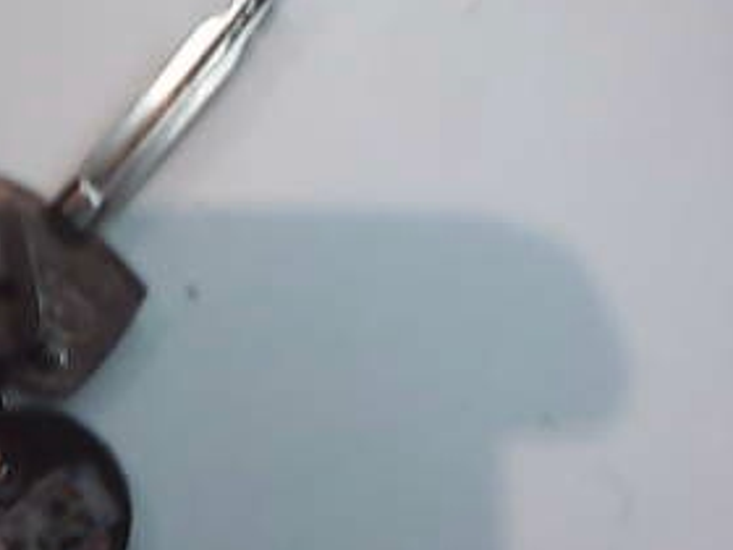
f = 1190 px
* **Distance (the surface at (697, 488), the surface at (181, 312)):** 0.064 metres
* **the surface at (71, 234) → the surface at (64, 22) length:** 0.030 metres
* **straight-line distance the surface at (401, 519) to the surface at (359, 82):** 0.053 metres
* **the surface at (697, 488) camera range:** 0.146 metres
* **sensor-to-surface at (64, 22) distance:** 0.143 metres
